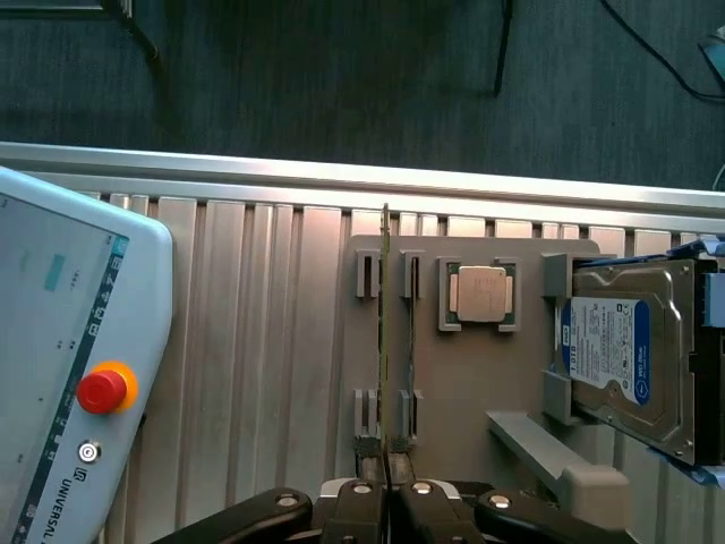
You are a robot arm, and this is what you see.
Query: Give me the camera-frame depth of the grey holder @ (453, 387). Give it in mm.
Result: 358
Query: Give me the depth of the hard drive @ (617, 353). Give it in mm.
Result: 271
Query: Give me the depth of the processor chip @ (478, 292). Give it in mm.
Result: 347
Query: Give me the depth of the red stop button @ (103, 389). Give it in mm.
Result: 301
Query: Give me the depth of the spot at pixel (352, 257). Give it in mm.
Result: 362
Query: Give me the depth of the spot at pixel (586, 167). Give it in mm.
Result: 1240
